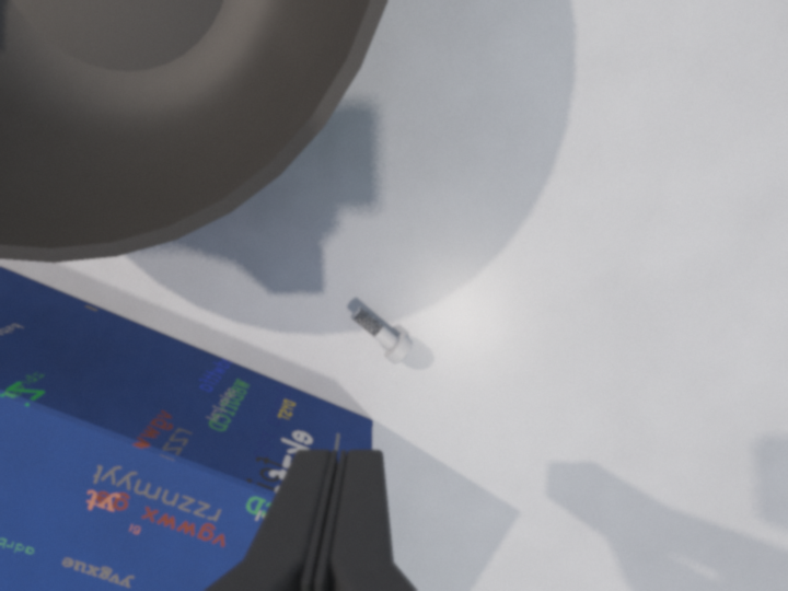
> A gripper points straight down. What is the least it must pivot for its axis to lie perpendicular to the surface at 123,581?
Approximately 0°
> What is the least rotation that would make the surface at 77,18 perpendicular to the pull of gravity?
Approximately 0°
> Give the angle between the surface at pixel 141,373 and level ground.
Approximately 90°
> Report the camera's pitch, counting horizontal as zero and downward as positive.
Approximately 75°
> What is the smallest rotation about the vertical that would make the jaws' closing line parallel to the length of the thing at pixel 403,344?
Approximately 42°
